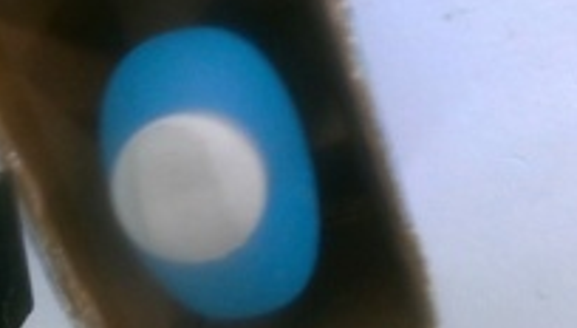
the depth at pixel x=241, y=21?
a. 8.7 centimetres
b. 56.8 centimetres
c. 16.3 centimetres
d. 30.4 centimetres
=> d
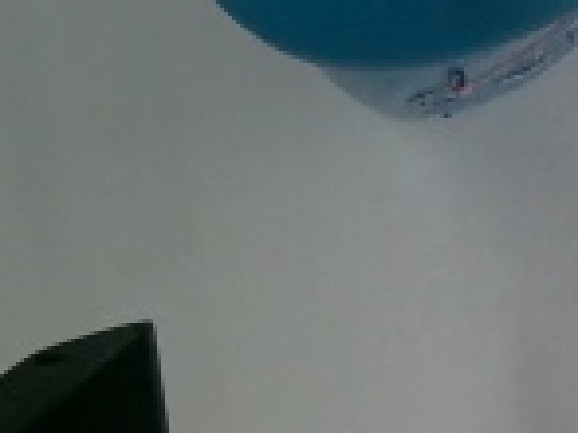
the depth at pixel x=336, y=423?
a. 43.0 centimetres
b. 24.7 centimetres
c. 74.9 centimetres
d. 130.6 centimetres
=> b
